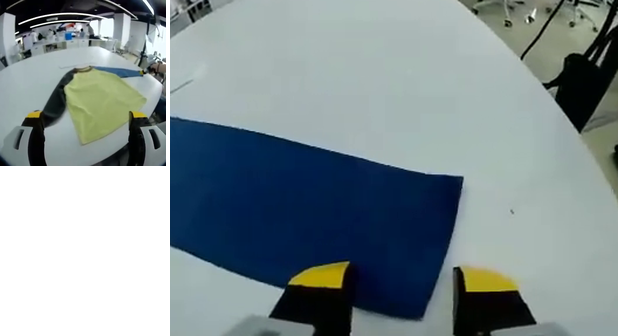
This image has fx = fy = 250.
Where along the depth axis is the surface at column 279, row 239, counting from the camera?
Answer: around 5.7 inches
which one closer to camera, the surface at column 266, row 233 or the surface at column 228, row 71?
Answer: the surface at column 266, row 233
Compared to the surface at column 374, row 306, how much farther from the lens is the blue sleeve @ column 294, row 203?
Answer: around 1.5 inches
